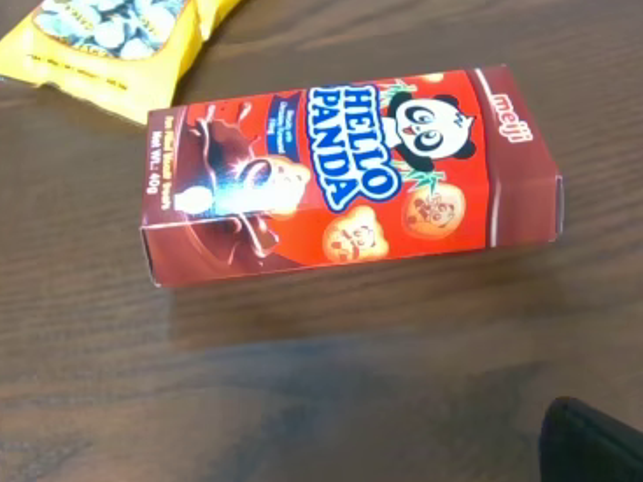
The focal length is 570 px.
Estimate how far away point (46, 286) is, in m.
0.23
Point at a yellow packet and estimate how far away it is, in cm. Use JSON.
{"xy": [107, 42], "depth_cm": 27.9}
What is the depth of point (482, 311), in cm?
20.4
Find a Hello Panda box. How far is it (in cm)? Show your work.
Location: (384, 169)
Edges: (144, 198), (547, 151)
Size in pixels = sqrt((547 - 144)^2 + (198 - 151)^2) = 406 px
Real size: about 13.7 cm
Depth = focal length * real size / size in pixels = 570 * 13.7 / 406 = 19.2 cm
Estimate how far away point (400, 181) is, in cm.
18.8
